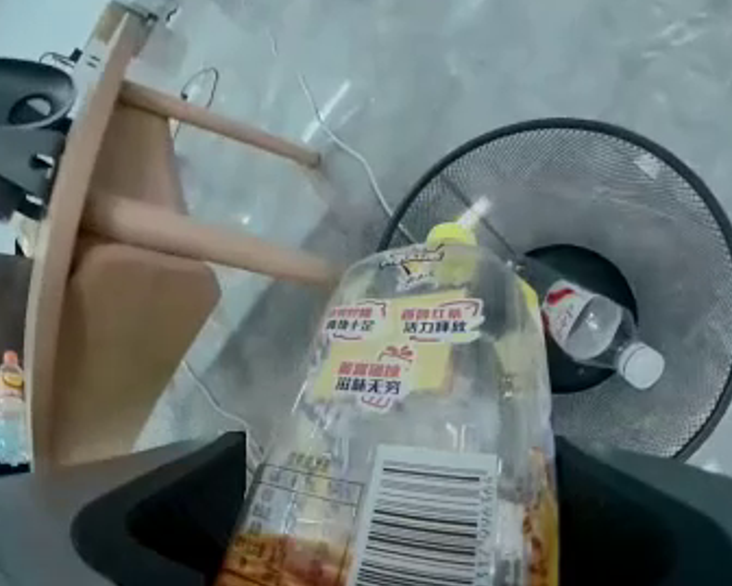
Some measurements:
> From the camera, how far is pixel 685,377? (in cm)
About 28.6 cm from the camera.
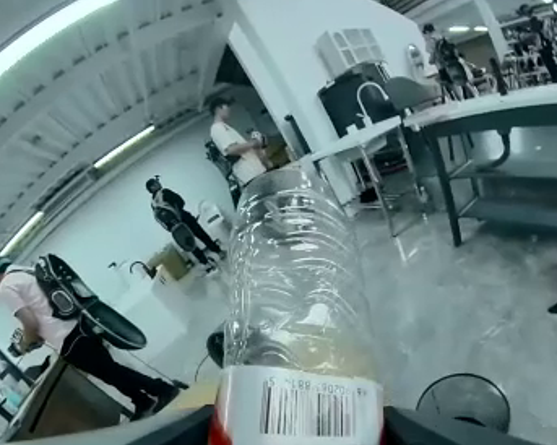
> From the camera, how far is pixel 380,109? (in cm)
About 209.1 cm from the camera.
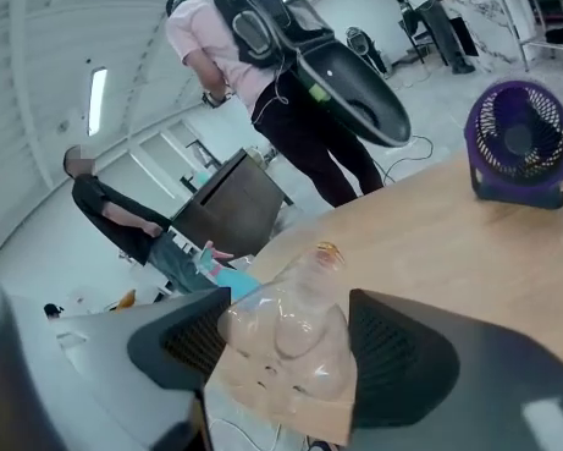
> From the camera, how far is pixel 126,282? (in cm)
About 272.4 cm from the camera.
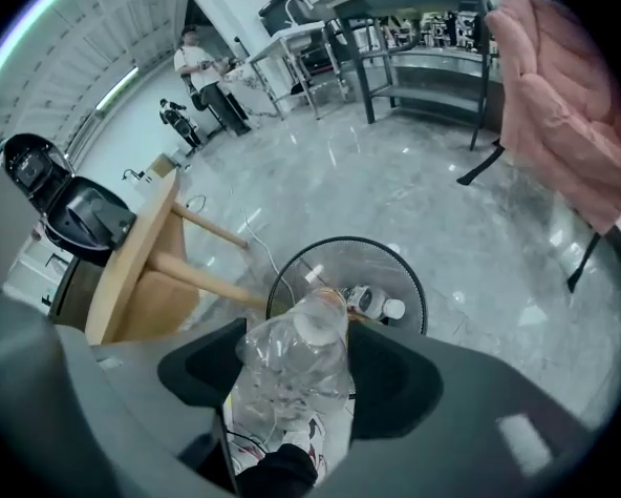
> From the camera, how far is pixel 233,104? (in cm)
About 152.0 cm from the camera.
